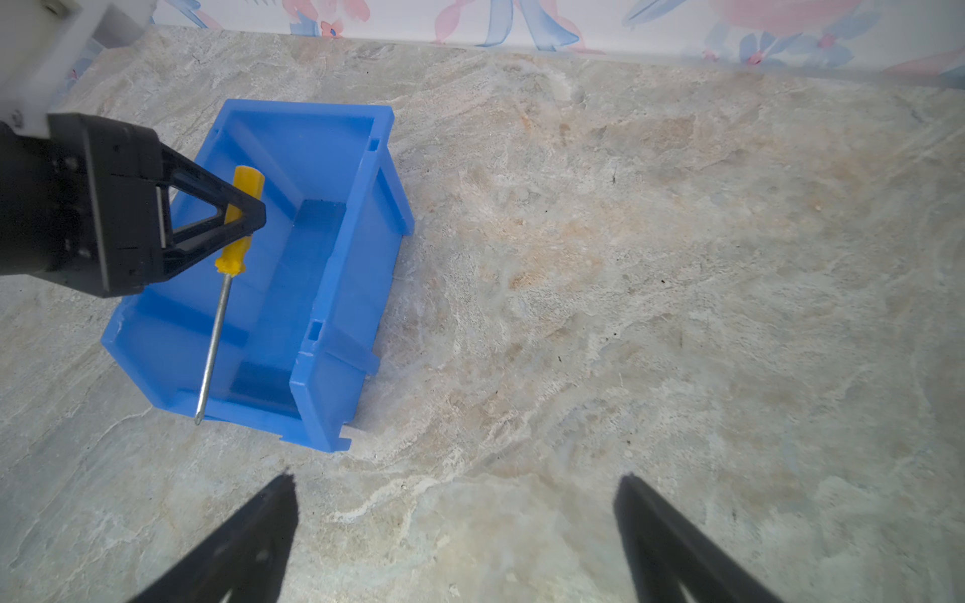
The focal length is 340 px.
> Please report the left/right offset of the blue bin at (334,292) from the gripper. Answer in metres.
0.078 m left
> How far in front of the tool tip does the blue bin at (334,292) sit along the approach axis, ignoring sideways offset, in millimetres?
133 mm
